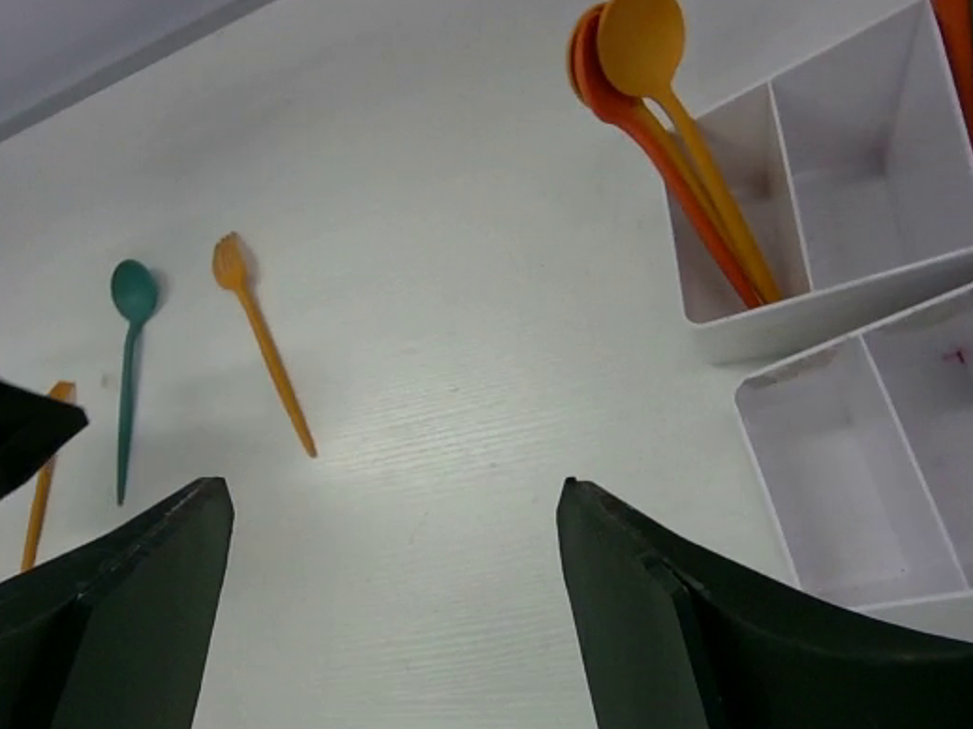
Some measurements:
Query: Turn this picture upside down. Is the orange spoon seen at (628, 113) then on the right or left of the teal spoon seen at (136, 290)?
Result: Left.
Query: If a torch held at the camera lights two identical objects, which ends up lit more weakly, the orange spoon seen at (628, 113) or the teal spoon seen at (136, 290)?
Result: The teal spoon.
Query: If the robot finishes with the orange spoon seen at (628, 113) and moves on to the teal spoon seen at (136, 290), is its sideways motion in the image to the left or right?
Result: Left.
